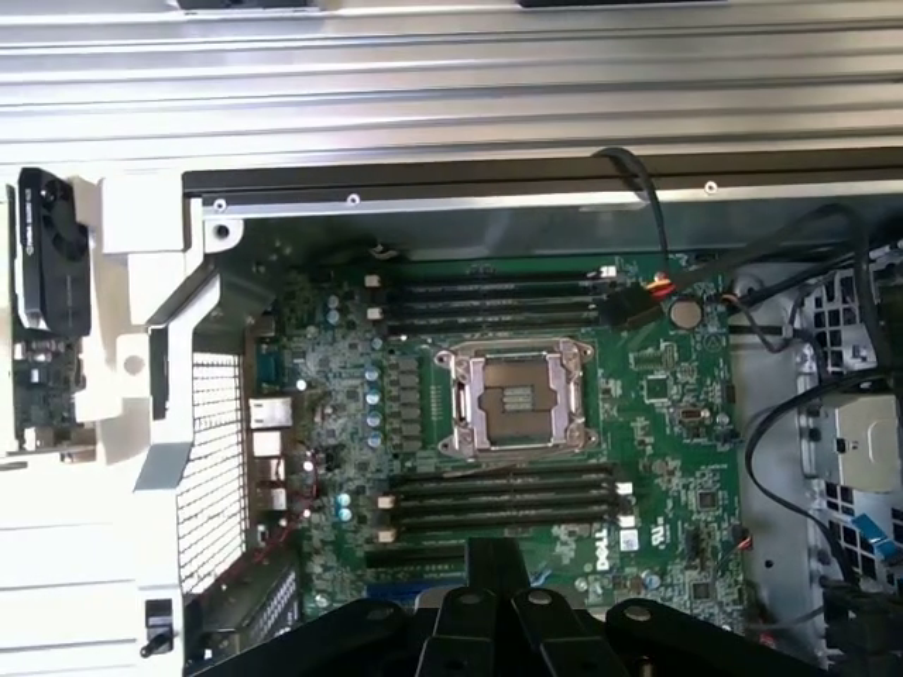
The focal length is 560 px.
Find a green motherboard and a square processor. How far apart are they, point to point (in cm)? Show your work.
Green motherboard: pixel (618, 501), depth ≈ 34.9 cm
Square processor: pixel (515, 388), depth ≈ 36.2 cm
Difference across the image ≈ 9.5 cm
Depth difference = 36.2 − 34.9 = 1.3 cm
Total distance = √(difference across the image² + depth difference²) = √(9.5² + 1.3²) = 9.6 cm
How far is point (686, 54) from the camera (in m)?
0.393
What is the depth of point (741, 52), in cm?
39.4
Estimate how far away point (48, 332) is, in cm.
30.9
